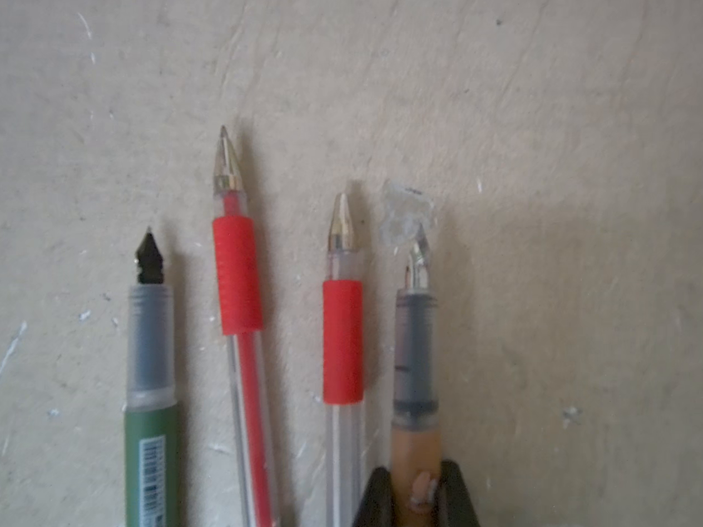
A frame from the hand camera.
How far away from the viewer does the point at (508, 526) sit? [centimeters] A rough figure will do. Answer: 9 centimeters
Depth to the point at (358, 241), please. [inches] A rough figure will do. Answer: 4 inches
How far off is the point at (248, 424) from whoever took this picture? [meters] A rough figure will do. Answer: 0.10 meters
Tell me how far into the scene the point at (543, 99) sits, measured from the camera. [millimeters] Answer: 101 millimeters
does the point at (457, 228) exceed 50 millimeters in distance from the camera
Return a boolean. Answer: True
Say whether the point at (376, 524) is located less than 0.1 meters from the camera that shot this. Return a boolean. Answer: True
